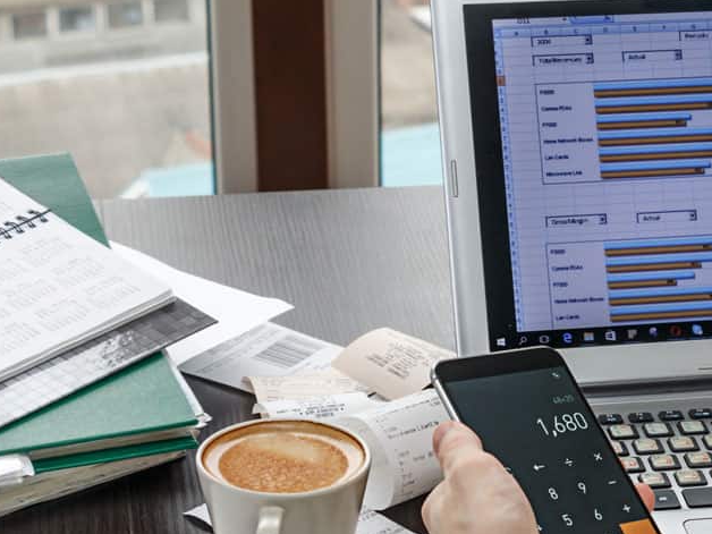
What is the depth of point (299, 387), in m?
1.710
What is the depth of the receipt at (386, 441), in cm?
161.6
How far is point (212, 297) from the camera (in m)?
1.801
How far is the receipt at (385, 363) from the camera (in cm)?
172.2
